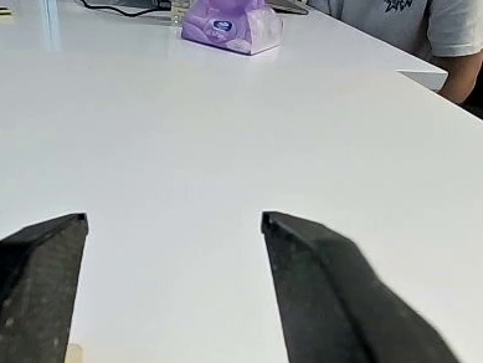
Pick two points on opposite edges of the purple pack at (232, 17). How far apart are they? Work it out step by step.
True size ≈ 13.9 cm
Endpoints: (190, 7), (282, 30)
Size in pixels = √((282 − 190)² + (30 − 7)²) = 95 px
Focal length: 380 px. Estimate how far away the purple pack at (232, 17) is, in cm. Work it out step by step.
Distance from the camera = focal length × true size ÷ size in pixels = 380 × 13.9 ÷ 95 = 55.6 cm
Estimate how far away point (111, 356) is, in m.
0.15
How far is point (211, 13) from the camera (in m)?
0.53
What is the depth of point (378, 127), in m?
0.37
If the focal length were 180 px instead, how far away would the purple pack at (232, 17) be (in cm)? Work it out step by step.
Distance from the camera = focal length × true size ÷ size in pixels = 180 × 13.9 ÷ 95 = 26.3 cm
